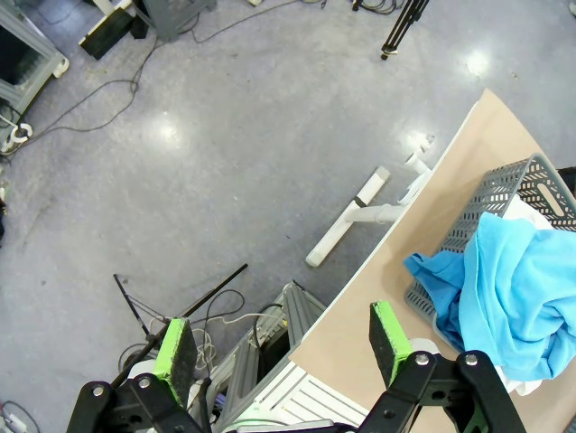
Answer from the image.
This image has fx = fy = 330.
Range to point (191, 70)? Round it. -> Approx. 52in
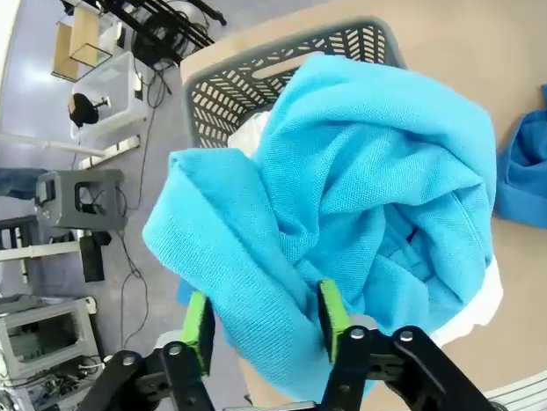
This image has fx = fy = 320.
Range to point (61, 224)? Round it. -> Approx. 50in
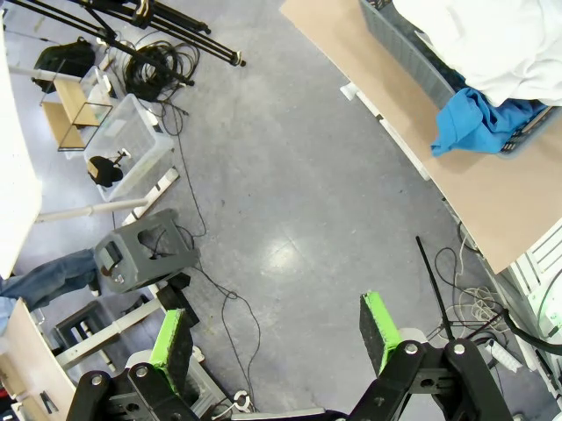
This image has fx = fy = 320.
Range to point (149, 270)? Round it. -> Approx. 53in
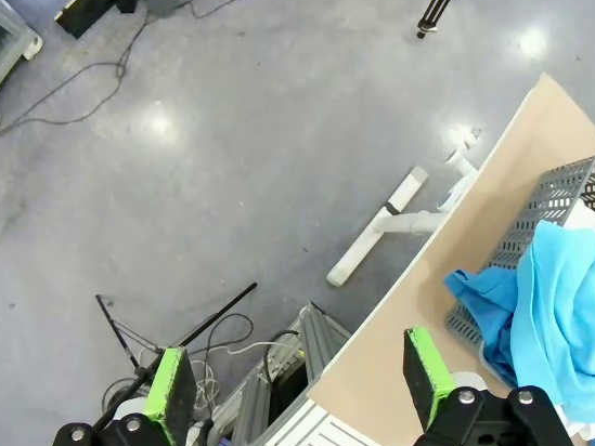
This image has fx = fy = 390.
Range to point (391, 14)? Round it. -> Approx. 54in
